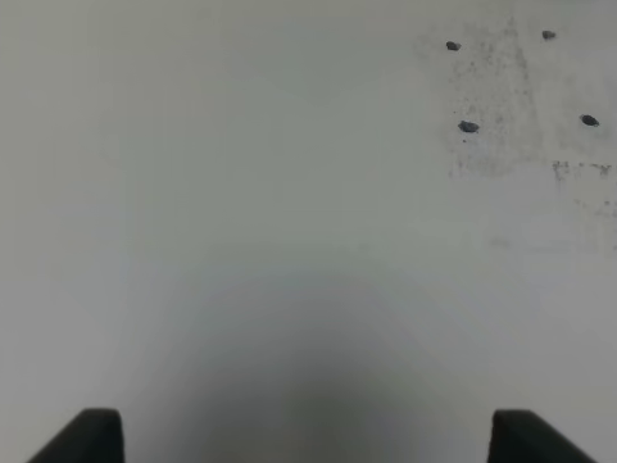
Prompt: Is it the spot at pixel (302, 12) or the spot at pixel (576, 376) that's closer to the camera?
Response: the spot at pixel (576, 376)

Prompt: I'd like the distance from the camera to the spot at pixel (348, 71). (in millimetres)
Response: 425 mm

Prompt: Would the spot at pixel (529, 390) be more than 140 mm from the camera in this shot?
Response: yes

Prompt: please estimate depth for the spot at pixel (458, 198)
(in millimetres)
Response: 382 mm

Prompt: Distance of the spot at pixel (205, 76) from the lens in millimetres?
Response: 411 mm

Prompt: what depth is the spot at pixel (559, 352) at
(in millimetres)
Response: 338 mm

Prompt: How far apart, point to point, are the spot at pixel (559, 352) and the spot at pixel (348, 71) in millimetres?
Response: 185 mm

